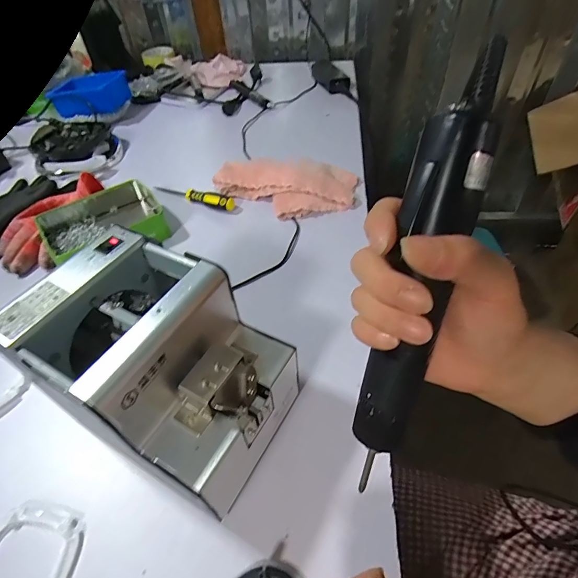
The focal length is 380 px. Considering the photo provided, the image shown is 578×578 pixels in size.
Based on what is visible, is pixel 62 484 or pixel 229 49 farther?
pixel 229 49

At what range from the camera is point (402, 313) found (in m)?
0.20

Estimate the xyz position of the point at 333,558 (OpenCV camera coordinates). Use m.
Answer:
(0.033, 0.199, 0.278)

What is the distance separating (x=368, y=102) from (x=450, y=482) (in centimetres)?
99.4

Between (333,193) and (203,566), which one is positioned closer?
(203,566)

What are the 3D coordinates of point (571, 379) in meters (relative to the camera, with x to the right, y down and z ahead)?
(0.188, 0.060, 0.250)

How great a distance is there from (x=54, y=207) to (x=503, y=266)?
58.7cm

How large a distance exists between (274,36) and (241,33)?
0.325 ft

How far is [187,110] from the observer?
81.7 centimetres

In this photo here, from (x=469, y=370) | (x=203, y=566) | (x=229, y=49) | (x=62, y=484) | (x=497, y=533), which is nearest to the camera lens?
(x=469, y=370)

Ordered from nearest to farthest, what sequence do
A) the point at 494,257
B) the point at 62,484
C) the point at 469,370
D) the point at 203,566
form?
1. the point at 494,257
2. the point at 469,370
3. the point at 203,566
4. the point at 62,484

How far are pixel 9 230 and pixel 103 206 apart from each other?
12.6 centimetres

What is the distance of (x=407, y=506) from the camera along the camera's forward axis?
0.44m

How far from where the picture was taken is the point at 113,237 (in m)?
0.31

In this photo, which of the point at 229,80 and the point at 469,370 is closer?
the point at 469,370

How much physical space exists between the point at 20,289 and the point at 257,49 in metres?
0.86

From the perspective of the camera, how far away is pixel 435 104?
3.485 ft

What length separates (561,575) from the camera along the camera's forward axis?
32.5 centimetres

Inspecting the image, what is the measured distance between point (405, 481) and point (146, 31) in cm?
119.8

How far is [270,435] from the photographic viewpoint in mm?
324

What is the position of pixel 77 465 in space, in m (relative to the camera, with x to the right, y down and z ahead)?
(-0.186, 0.155, 0.331)

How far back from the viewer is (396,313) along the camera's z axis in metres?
0.20

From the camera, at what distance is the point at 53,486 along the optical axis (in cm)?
32.4
